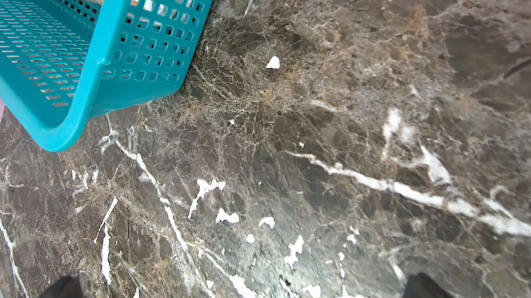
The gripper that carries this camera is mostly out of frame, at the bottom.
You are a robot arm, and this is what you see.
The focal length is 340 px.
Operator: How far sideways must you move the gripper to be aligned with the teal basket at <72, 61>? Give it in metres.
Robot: 0.143 to the left
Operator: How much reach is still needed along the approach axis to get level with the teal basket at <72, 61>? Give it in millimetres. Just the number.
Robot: 212
